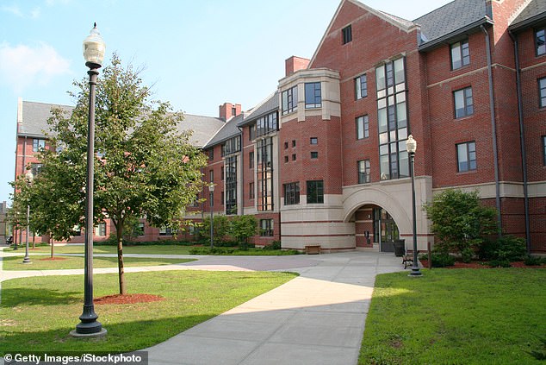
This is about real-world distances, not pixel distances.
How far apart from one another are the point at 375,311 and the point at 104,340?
5.51 metres

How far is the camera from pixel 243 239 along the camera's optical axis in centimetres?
4044

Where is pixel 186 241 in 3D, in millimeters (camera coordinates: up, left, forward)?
(-7426, 10975, 53844)

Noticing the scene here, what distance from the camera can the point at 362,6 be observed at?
30000mm

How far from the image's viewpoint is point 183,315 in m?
9.38

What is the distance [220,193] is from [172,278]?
35463 millimetres

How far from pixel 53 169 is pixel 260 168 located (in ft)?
102

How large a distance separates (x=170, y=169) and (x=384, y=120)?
1964cm

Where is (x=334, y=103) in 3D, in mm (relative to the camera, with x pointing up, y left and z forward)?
(5857, -4602, 31734)

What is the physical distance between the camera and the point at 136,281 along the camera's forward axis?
1591 cm

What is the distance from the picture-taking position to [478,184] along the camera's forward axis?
22.3m

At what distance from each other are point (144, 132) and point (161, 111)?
0.91 m

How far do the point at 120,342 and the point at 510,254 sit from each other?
58.9 ft

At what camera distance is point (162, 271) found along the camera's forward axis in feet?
65.1

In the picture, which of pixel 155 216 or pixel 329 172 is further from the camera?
pixel 329 172

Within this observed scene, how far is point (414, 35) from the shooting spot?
25.9 m

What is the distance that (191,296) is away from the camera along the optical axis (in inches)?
477

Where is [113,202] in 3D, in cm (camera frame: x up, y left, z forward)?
(-51, 409, 1087)

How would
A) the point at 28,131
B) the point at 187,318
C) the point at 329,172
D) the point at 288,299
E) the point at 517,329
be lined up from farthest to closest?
the point at 28,131
the point at 329,172
the point at 288,299
the point at 187,318
the point at 517,329

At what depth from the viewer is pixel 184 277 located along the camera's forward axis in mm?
17156

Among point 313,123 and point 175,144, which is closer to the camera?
point 175,144

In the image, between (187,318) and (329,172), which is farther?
(329,172)

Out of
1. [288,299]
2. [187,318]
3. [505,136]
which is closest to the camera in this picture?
[187,318]
